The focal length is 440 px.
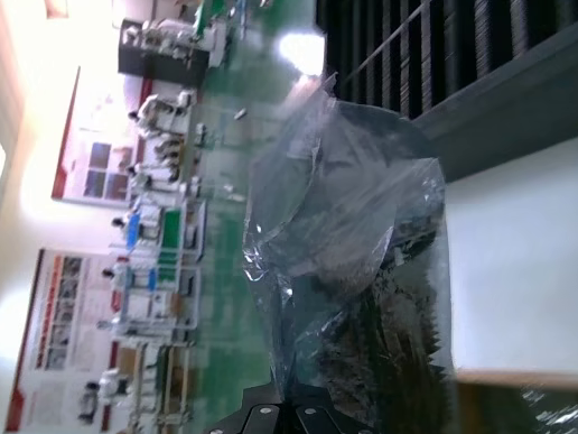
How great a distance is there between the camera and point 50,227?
23.729ft

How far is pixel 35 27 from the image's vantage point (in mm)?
7602

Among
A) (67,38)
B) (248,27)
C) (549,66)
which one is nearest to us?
(549,66)

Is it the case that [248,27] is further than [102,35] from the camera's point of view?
No

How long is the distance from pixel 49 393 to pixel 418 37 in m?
7.81

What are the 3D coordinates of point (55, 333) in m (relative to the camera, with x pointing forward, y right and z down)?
(6.844, -3.766, 1.879)

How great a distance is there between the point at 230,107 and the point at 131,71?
2.98m

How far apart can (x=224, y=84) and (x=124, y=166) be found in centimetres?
250.1

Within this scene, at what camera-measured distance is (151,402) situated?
6.18 metres

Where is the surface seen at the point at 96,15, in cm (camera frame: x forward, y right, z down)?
(829.7, -372.4, -391.1)

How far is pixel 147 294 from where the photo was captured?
661.2cm

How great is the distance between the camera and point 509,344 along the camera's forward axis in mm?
480

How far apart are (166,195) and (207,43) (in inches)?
98.07

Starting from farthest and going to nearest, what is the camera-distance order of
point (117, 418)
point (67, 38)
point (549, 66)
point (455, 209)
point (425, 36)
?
1. point (67, 38)
2. point (117, 418)
3. point (455, 209)
4. point (425, 36)
5. point (549, 66)

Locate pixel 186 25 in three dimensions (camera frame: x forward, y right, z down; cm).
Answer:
(627.9, -148.5, -277.0)

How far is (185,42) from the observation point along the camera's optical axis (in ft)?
20.83

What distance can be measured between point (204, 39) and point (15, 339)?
17.868 ft

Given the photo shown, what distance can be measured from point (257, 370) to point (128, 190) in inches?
206.17

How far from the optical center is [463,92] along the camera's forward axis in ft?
1.28

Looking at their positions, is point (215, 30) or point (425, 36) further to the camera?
point (215, 30)

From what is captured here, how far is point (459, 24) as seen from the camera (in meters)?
0.45

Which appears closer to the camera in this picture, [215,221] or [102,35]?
[215,221]

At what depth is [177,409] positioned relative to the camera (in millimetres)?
6076
